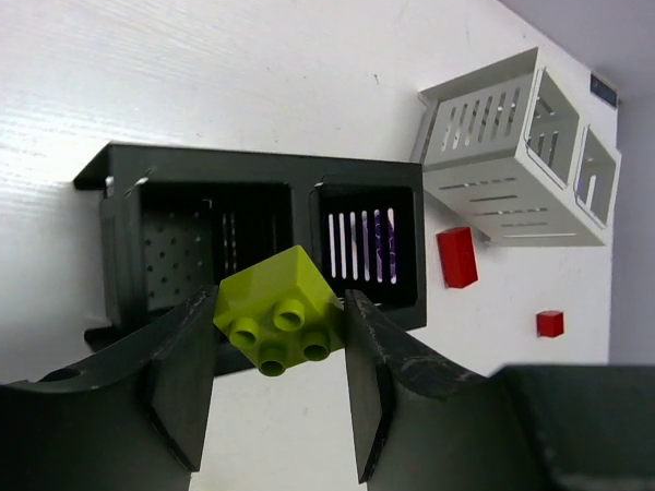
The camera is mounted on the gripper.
Which way the black container at column 263, row 236 moves to reach the white container at column 513, row 147, left or right in the image: right.
toward the white container at column 513, row 147, the camera-relative depth direction for the lime green lego at column 280, row 310: farther
The photo shows the lime green lego at column 280, row 310, relative to the white container at column 513, row 147, on the left.
With the lime green lego at column 280, row 310 as reference, camera depth of the black container at column 263, row 236: farther.
In image terms, the vertical direction the black container at column 263, row 236 must move to reach the white container at column 513, row 147 is up.
